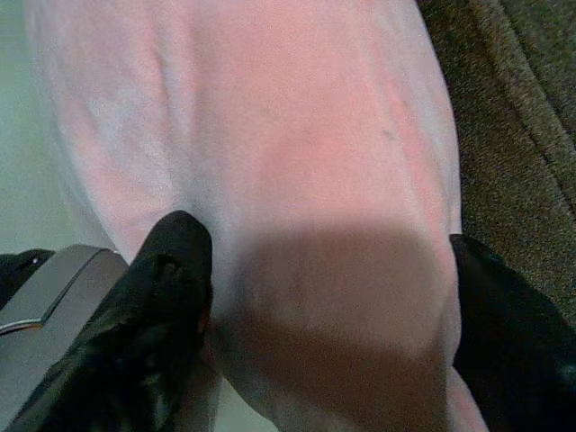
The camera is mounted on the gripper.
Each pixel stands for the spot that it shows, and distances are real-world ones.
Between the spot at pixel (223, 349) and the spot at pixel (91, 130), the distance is 0.071 m.
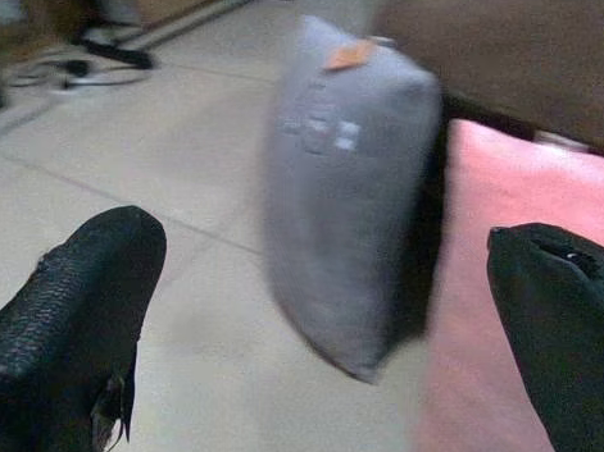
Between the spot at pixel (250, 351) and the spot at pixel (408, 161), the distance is 0.370 m.
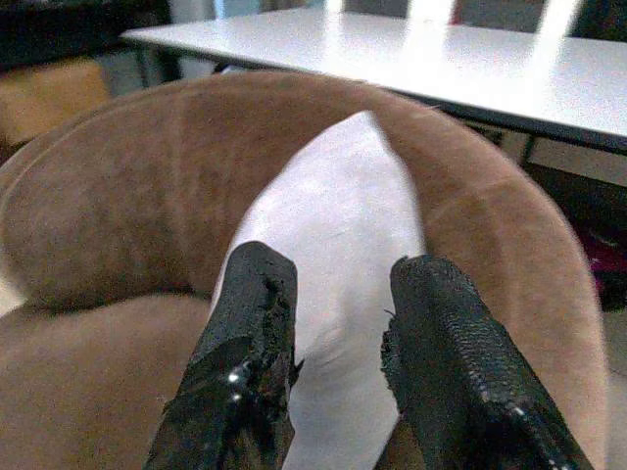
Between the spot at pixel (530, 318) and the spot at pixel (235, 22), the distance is 1.023 m.
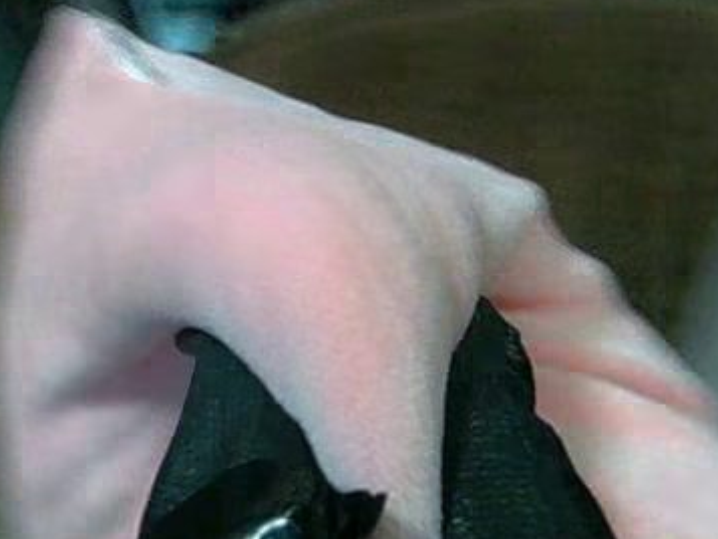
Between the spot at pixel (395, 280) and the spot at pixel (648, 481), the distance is 0.063 m.
